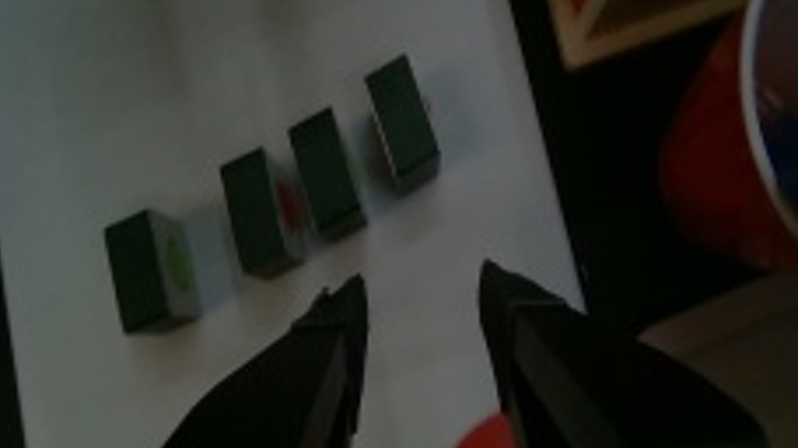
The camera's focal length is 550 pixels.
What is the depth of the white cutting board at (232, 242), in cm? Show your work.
Real size ≈ 27.2 cm
Edges: (3, 274), (554, 198)
Size in pixels = √((554 - 3)² + (274 - 198)²) = 556 px
Depth = focal length · real size / size in pixels = 550 · 27.2 / 556 = 26.9 cm
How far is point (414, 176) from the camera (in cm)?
24.1
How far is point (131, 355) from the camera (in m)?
0.262
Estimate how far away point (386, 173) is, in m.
0.265
